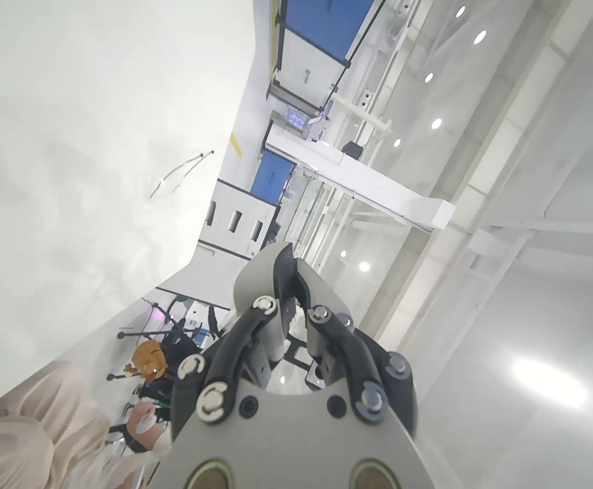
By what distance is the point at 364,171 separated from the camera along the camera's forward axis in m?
3.787

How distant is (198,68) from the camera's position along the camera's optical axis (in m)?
0.304

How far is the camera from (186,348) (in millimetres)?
2353

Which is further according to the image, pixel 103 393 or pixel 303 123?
pixel 303 123

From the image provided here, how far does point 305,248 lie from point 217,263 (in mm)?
4843

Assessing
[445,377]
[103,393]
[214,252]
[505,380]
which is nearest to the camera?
[214,252]

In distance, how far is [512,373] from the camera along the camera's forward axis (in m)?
2.642

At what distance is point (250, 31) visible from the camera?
420 millimetres

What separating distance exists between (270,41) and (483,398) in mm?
5440

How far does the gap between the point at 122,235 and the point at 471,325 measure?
14.051ft

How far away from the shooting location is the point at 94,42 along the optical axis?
0.150 metres

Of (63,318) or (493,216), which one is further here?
(493,216)

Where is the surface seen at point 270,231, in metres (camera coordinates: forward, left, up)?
(1.180, 0.131, 0.152)

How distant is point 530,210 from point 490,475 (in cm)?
363.1

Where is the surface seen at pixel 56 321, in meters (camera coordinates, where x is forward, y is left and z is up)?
(0.218, 0.255, -0.068)

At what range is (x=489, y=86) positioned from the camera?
3460mm

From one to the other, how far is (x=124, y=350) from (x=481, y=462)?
463.8cm

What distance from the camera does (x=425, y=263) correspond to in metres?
3.664

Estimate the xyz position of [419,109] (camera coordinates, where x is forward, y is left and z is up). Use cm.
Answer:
(449.9, -273.6, 326.0)

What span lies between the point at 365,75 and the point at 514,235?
4.377 meters

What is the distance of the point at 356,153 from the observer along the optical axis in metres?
3.983

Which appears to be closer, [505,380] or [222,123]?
[222,123]

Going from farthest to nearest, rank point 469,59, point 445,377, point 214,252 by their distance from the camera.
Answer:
point 469,59 → point 445,377 → point 214,252
